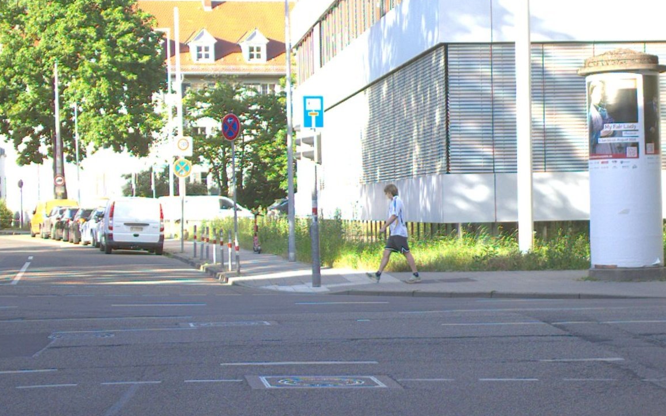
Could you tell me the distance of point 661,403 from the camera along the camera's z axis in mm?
15437

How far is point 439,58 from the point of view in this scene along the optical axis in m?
51.0

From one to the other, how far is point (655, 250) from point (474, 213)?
11.2 metres

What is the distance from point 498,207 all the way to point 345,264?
4.33m

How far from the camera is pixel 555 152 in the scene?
47215 millimetres

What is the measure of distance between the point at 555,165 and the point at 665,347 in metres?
27.0

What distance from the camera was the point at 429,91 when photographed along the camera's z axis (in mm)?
53168

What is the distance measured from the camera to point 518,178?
47.0 meters

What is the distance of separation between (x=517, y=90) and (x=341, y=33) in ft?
108

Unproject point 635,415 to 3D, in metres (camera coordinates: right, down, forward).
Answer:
(2.24, 1.53, 14.54)

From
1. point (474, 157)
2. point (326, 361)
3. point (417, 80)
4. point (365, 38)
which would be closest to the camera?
point (326, 361)

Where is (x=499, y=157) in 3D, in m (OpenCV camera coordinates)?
(3.97, -1.20, 47.08)

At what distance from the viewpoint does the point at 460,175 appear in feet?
154

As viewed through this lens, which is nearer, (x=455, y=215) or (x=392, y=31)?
(x=455, y=215)

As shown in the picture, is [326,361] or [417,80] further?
[417,80]

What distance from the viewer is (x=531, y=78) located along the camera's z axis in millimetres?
47146

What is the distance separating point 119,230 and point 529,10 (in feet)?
77.4

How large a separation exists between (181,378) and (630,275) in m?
20.0

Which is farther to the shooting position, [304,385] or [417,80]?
[417,80]

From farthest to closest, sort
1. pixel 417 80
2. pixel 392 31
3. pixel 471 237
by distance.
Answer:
pixel 392 31
pixel 417 80
pixel 471 237

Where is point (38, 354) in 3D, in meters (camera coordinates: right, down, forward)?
(-3.07, 1.51, 20.61)

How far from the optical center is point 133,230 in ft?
206

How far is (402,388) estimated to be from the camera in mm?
16218
